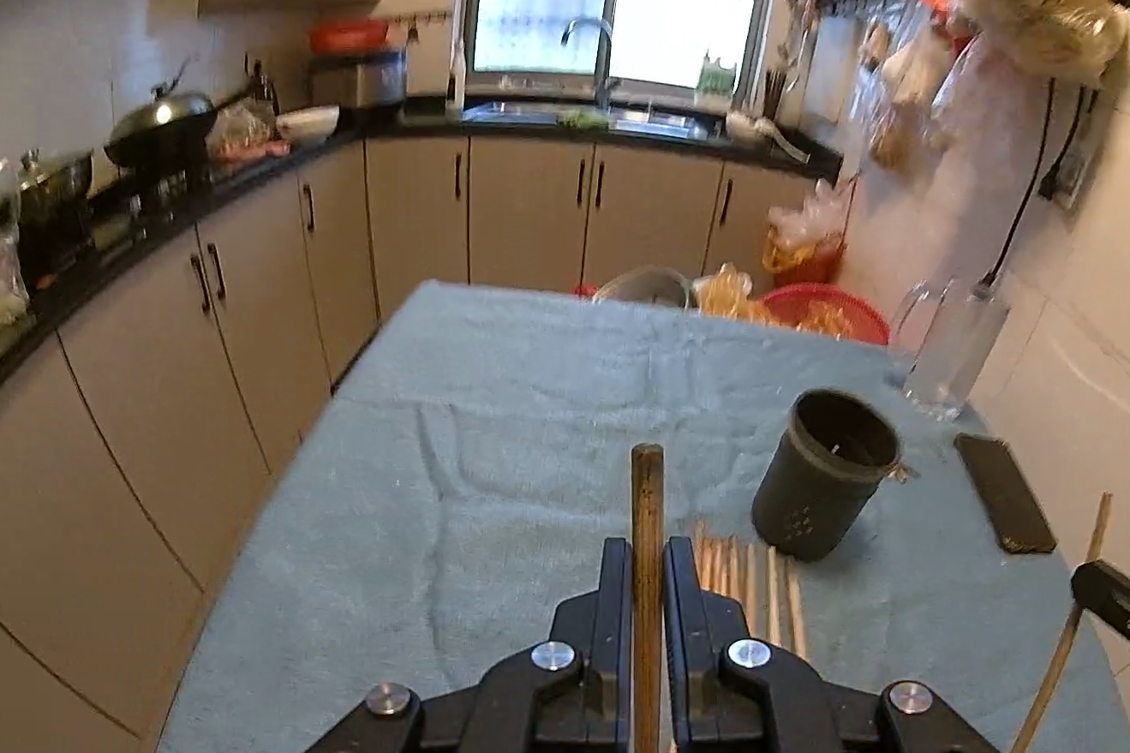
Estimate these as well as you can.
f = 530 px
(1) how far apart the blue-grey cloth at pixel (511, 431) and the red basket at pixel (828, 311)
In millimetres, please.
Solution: 796
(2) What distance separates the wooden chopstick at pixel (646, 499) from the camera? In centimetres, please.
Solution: 11.5
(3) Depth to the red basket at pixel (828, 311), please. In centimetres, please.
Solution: 100.8
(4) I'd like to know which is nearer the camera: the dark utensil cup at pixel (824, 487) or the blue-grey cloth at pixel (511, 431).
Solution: dark utensil cup
